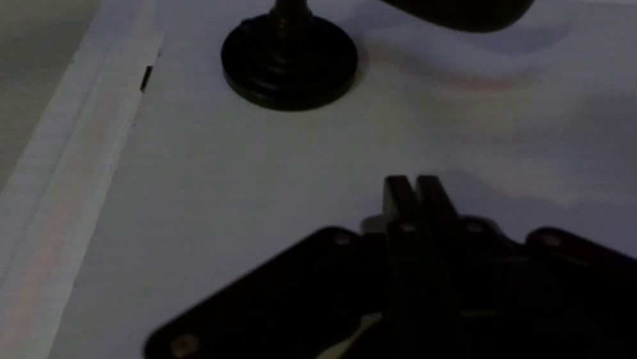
Between point column 301, row 129 and point column 185, row 217, the nearer to the camera turns out to be point column 185, row 217.
The scene depth at point column 301, row 129 is 23.2 cm.
Point column 583, row 262 lies at roughly 11.0 cm from the camera.
The distance between the camera and point column 246, row 211 comes out to 20.3 cm.
Seen from the camera, point column 367, row 107 lies at a depth of 24.2 cm.
From the viewpoint of this photo, point column 383, row 78 is 25.5 cm away.
